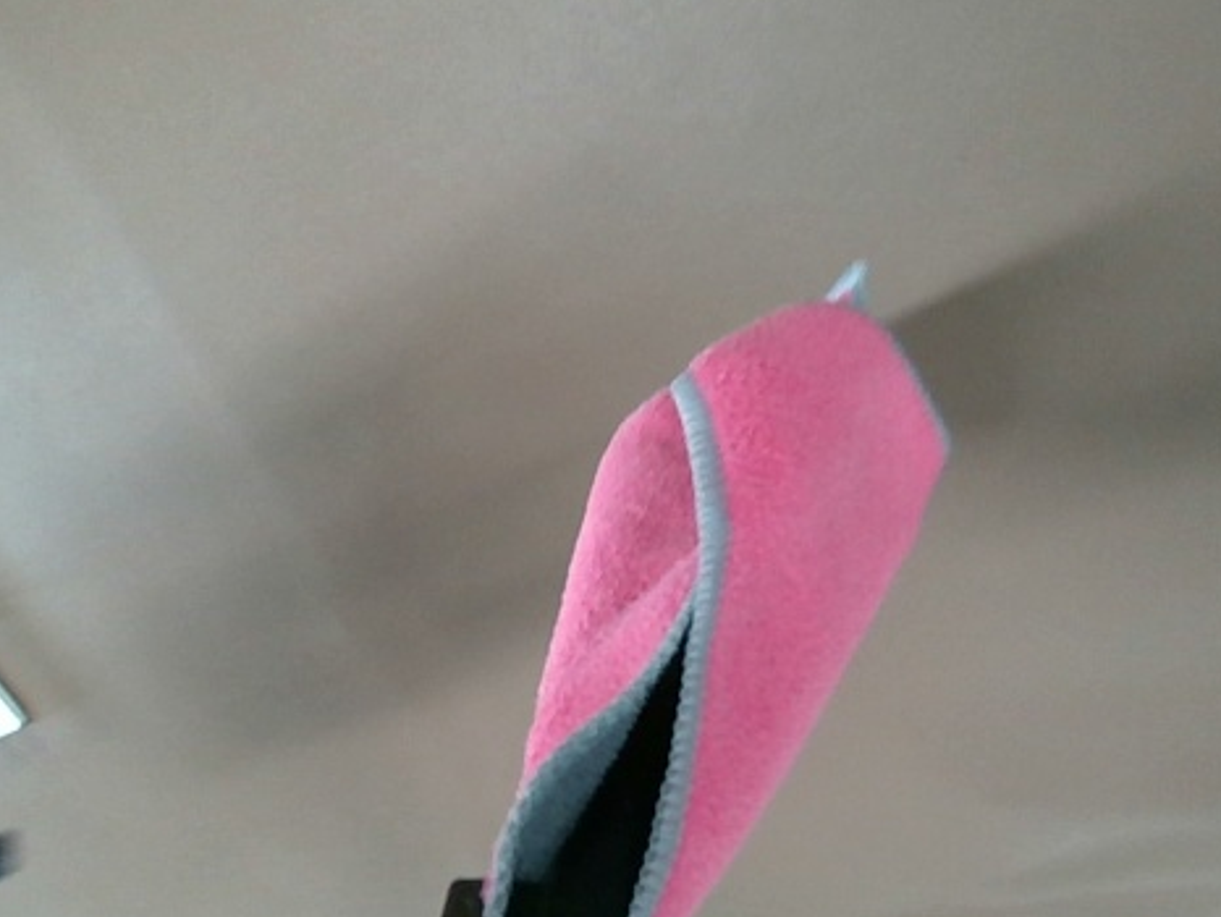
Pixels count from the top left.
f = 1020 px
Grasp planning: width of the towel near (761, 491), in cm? Something like 5.1 centimetres.
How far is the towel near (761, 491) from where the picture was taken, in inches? It's 6.3 inches away.
